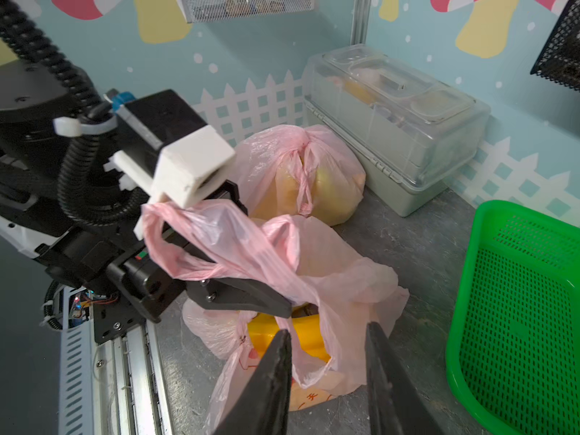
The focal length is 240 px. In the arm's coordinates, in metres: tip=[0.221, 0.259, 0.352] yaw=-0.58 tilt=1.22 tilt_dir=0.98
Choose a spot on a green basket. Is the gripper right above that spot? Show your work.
Green basket: pixel (472, 339)
Where the gripper would land: (312, 425)
Offset right in the picture ≈ 0.271 m
Offset up in the picture ≈ 0.110 m
Picture right, in the arm's axes = (cos(yaw), sin(yaw)) = (cos(-0.58), sin(-0.58)) = (0.836, -0.548)
Picture up, in the arm's axes = (-sin(yaw), cos(yaw)) = (0.548, 0.836)
Move = offset right × picture right + offset up × picture up = 0.271 × (0.836, -0.548) + 0.110 × (0.548, 0.836) = (0.287, -0.057) m
Target = tip + move = (0.221, 0.259) + (0.287, -0.057) = (0.508, 0.202) m
Distance to move = √(0.287² + (-0.057)²) = 0.293 m
Lined up (within 0.02 m)? 0.293 ≥ 0.02, so no
